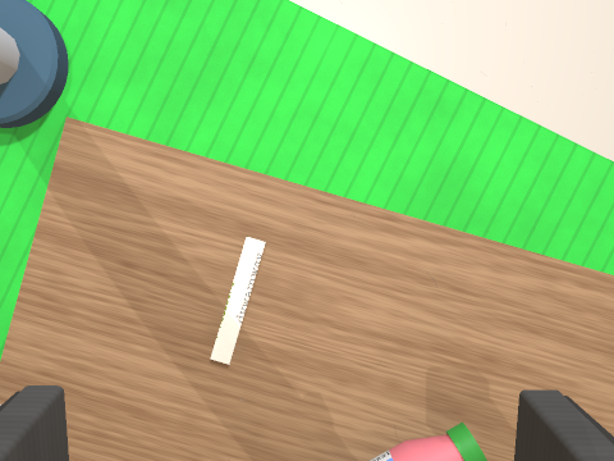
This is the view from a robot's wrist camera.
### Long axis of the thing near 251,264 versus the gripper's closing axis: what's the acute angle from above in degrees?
74 degrees

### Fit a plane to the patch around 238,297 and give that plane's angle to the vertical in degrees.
90 degrees

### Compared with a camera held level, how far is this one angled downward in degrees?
87 degrees

